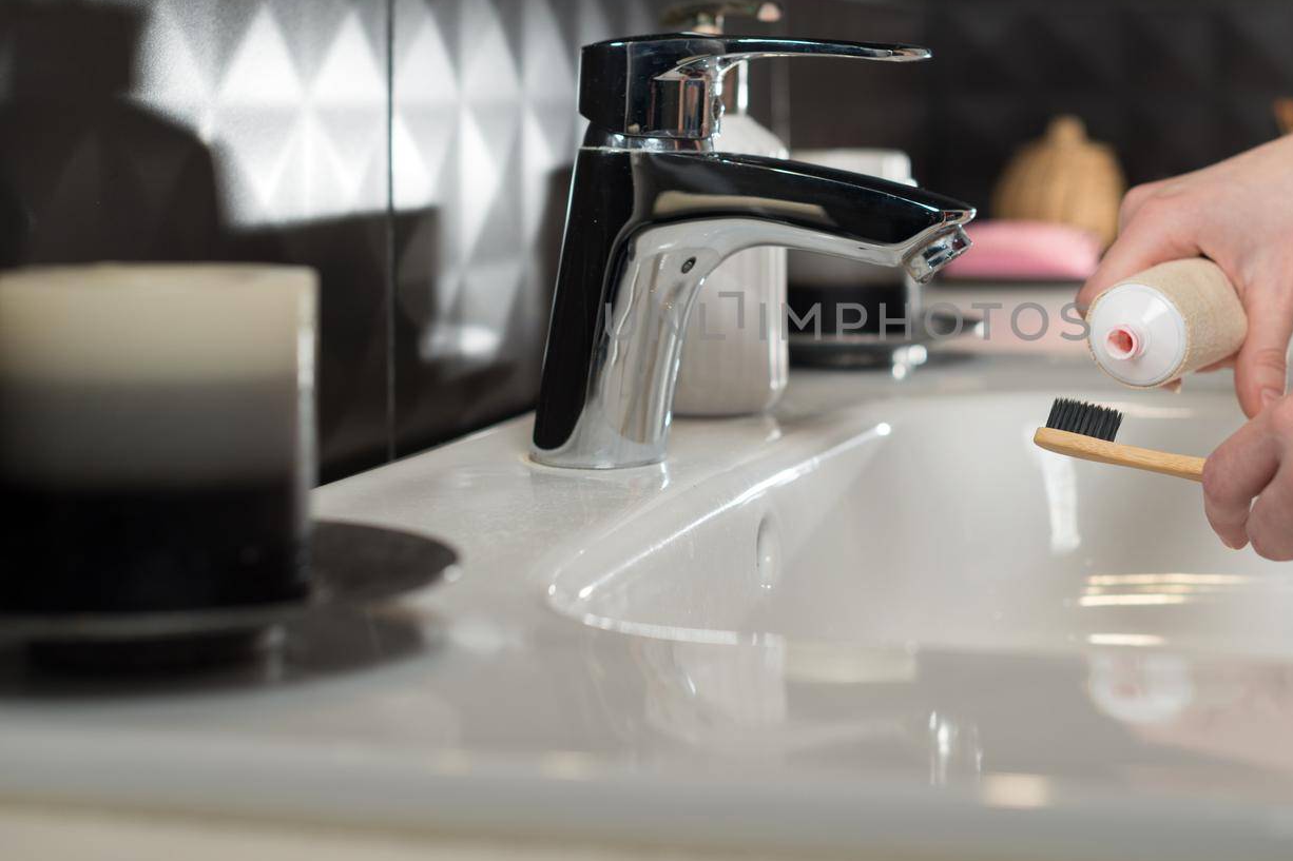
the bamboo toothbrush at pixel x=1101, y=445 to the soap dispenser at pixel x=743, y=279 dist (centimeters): 20.5
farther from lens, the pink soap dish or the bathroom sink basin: pink soap dish
